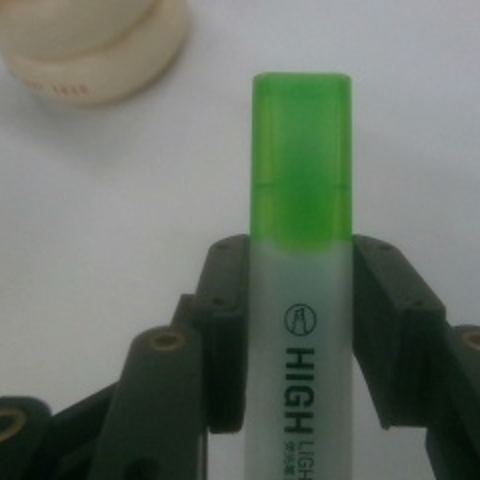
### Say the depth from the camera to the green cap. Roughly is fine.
0.08 m

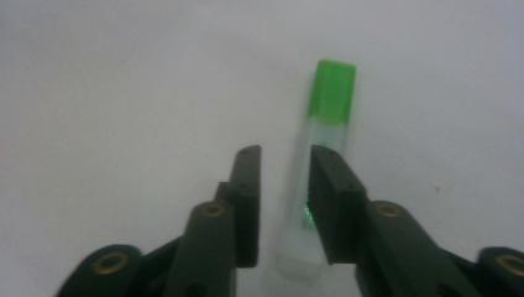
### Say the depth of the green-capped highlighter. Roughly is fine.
0.14 m

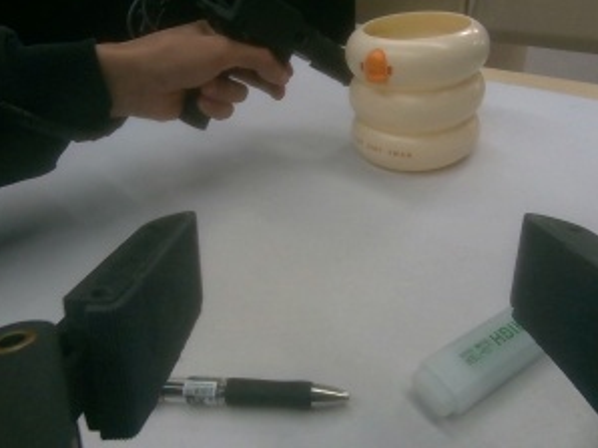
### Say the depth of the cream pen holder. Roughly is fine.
0.28 m

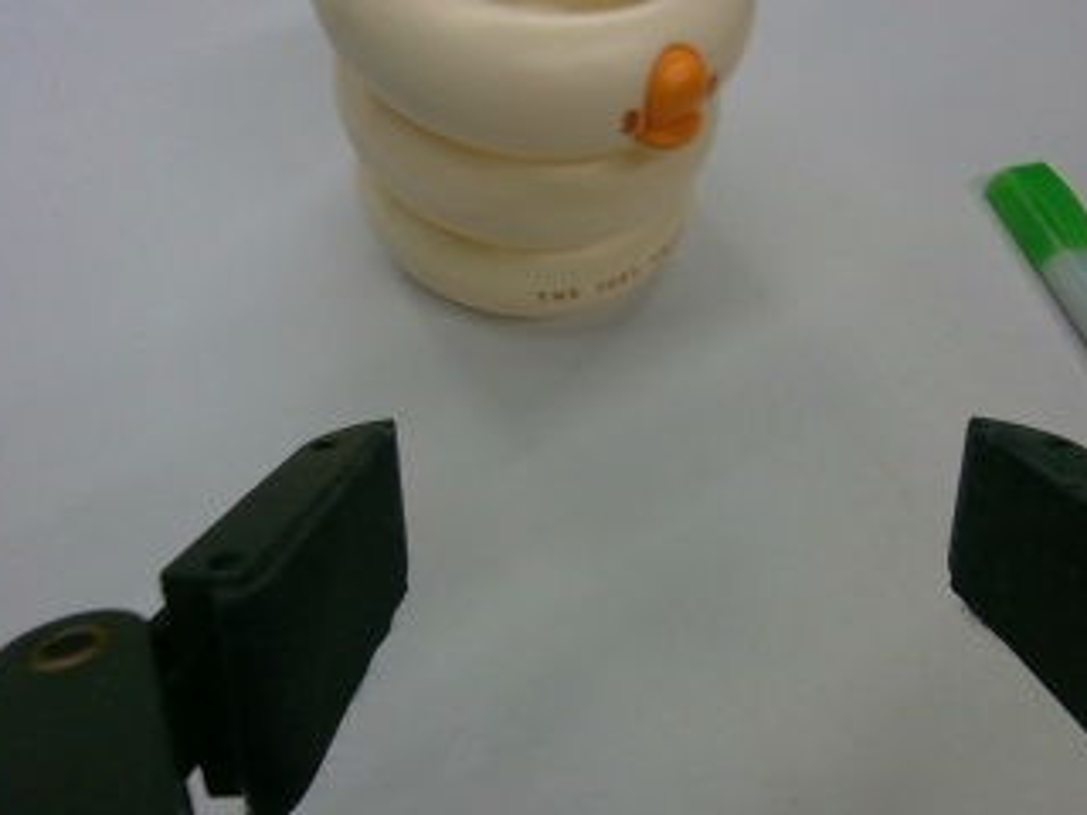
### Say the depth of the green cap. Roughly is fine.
0.26 m

